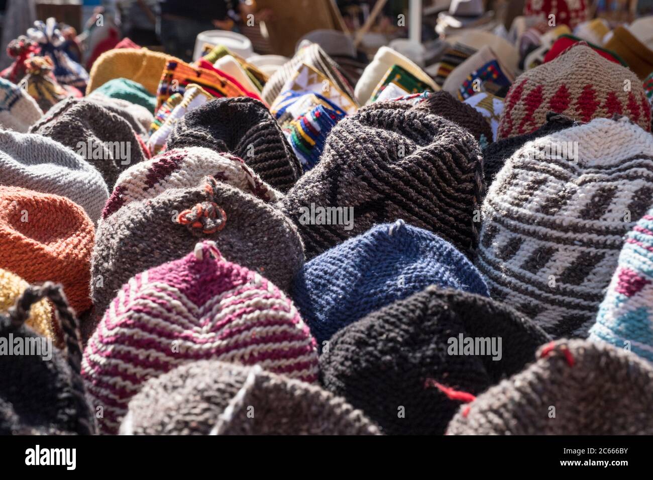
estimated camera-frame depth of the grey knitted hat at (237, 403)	0.850 m
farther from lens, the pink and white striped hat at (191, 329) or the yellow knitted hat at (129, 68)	The yellow knitted hat
